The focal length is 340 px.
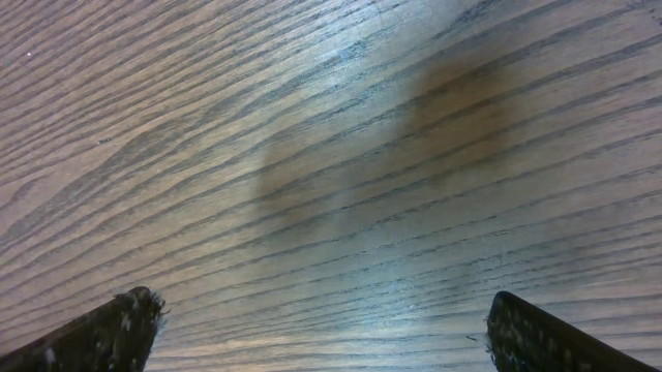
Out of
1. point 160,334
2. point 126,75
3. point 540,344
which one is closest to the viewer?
point 540,344

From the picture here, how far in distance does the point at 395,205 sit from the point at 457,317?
6.0 centimetres

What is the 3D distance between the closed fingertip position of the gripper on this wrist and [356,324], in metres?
0.076

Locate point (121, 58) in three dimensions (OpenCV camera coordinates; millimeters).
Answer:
(-90, -55, 144)

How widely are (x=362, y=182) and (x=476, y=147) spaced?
4.5cm

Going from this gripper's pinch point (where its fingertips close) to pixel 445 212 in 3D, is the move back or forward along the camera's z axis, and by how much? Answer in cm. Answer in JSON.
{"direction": "forward", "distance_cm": 3.9}

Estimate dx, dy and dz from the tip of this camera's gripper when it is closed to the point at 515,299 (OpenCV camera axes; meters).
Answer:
(0.048, -0.006, -0.010)

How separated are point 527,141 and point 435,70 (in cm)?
4.1

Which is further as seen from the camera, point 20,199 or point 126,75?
point 20,199

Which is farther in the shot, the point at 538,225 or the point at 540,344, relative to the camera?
the point at 538,225

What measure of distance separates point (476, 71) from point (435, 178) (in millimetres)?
41

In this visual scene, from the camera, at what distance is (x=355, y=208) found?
14.2 centimetres

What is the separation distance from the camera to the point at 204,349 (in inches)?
7.54

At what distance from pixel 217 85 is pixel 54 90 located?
0.086 metres

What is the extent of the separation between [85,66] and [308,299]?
14.8 centimetres

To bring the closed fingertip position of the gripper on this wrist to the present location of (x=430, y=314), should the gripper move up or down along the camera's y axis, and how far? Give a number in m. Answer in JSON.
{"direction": "down", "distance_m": 0.024}

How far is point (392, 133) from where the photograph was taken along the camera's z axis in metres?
0.129

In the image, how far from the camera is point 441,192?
132mm

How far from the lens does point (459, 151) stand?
0.411 feet

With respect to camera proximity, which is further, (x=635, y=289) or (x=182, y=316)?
(x=182, y=316)

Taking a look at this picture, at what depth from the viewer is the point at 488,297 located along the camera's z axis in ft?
0.465

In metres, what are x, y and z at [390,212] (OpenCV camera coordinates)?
(0.026, 0.012, 0.139)

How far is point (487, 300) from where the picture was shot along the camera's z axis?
5.60 inches

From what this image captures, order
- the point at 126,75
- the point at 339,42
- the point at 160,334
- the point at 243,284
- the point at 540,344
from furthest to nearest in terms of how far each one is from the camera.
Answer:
the point at 160,334 → the point at 243,284 → the point at 126,75 → the point at 339,42 → the point at 540,344

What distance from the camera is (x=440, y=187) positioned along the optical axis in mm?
131

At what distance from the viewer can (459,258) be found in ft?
0.456

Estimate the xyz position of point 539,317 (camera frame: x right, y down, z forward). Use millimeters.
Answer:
(47, 30, 75)
